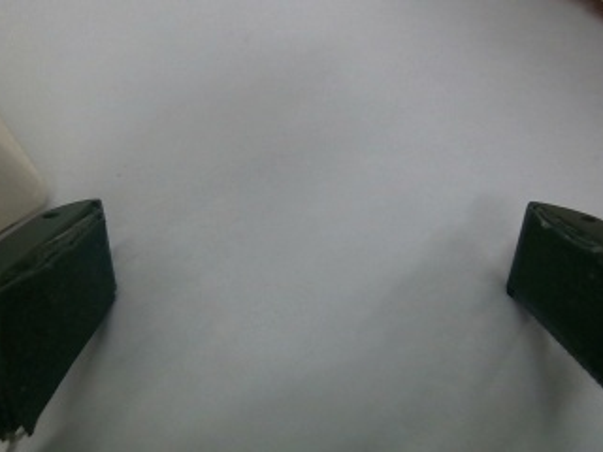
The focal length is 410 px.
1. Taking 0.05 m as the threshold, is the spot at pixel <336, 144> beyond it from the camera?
Yes
